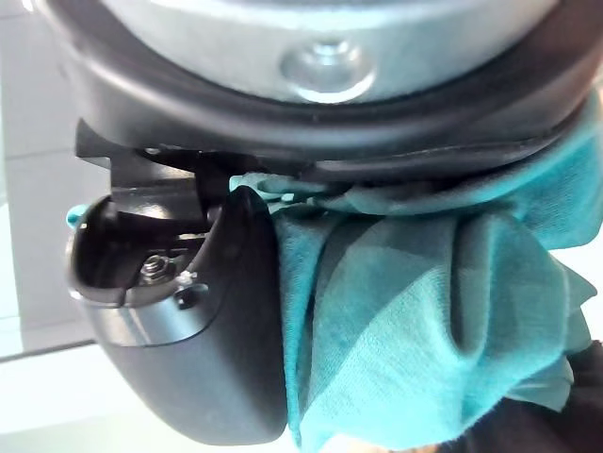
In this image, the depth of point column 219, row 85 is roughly 1.9in.
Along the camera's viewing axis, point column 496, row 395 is 2.7in out.
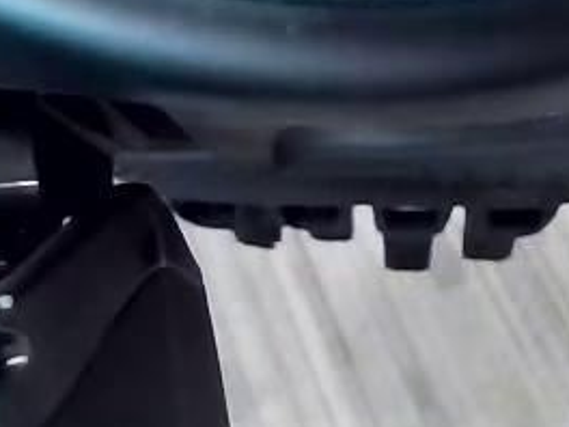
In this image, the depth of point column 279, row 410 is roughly 22.9in.
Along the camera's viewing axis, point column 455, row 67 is 2.2in out.
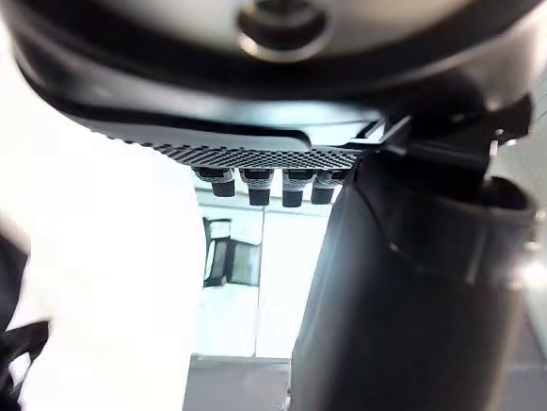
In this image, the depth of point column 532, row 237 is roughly 1.7in.
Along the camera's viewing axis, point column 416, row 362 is 1.8in out.
